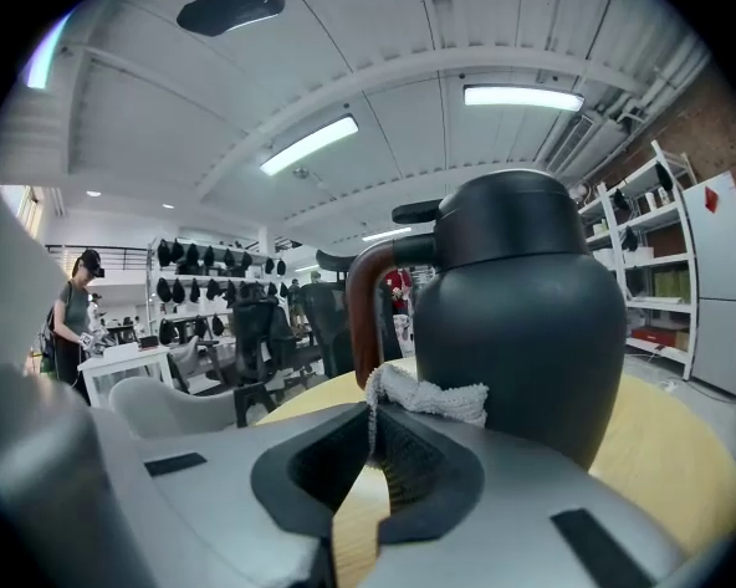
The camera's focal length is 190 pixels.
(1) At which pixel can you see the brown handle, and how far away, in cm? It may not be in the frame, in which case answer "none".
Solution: (358, 313), 13 centimeters
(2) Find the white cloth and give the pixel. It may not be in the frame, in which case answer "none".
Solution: (438, 399)
